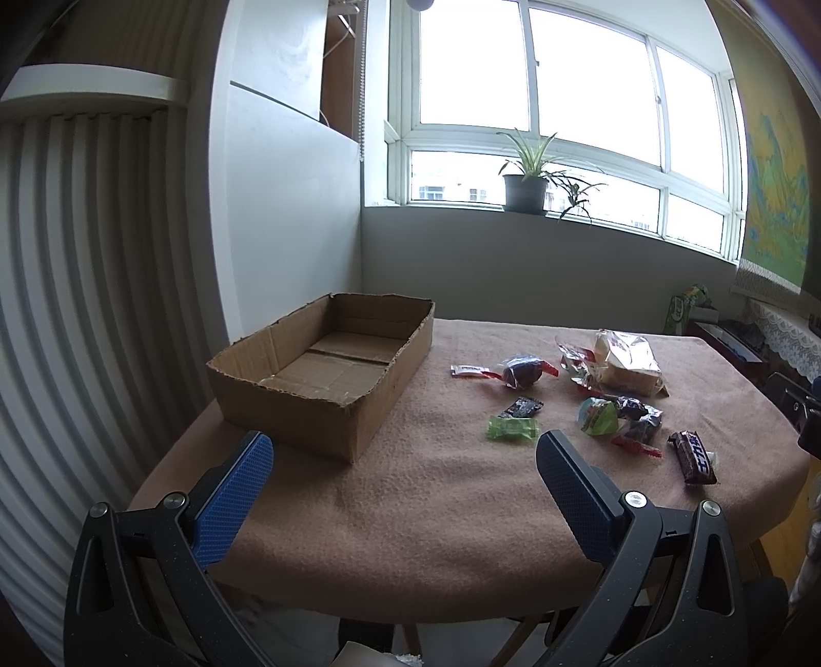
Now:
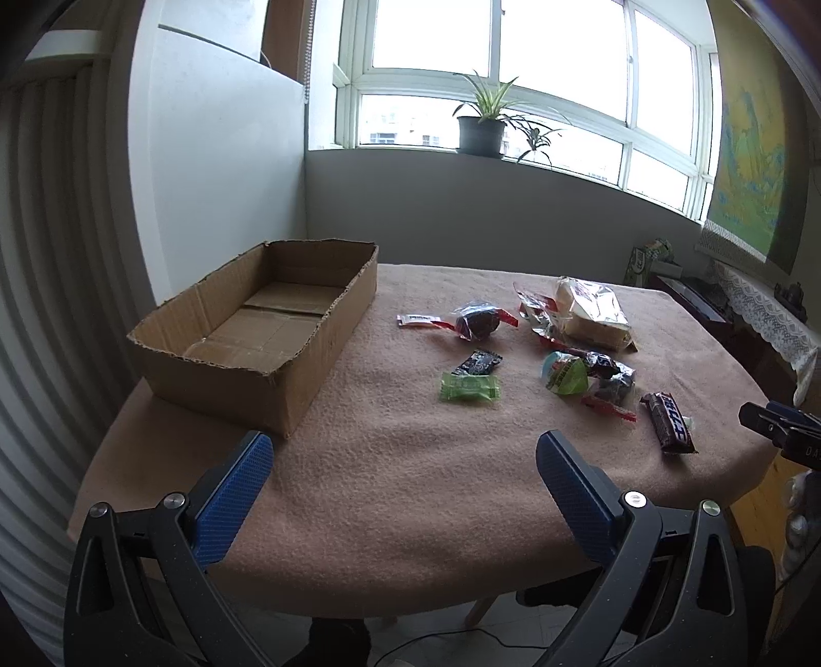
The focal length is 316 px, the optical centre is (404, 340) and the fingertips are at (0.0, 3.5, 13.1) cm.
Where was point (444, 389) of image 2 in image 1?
[491, 430]
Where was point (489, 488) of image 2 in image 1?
[526, 512]
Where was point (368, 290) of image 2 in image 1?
[425, 342]
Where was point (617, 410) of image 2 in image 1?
[644, 447]
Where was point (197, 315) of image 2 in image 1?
[268, 354]
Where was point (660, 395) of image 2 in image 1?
[685, 434]
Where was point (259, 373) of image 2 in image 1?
[337, 404]
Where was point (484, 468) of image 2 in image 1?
[522, 496]
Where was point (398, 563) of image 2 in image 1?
[442, 570]
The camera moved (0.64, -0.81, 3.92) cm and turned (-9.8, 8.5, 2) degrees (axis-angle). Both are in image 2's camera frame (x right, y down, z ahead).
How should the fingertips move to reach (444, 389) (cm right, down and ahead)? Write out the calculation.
In image 1: (491, 430)
Lens distortion: too large to triangulate
Depth ≈ 24.9 cm
Right of the camera = (x - centre x) × depth / focal length = (444 - 404) × 24.9 / 316 = 3.2 cm
Down from the camera = (y - centre y) × depth / focal length = (389 - 340) × 24.9 / 316 = 3.9 cm
Offset = (right, down, depth) - fingertips = (3.2, 3.9, 24.9) - (0.0, 3.5, 13.1) = (3.2, 0.4, 11.8) cm
Between the fingers? no
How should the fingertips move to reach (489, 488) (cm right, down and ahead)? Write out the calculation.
In image 1: (526, 512)
Lens distortion: too large to triangulate
Depth ≈ 17.8 cm
Right of the camera ≈ 5.3 cm
Down from the camera ≈ 9.3 cm
Offset = (right, down, depth) - fingertips = (5.3, 9.3, 17.8) - (0.0, 3.5, 13.1) = (5.3, 5.8, 4.7) cm
Between the fingers? no
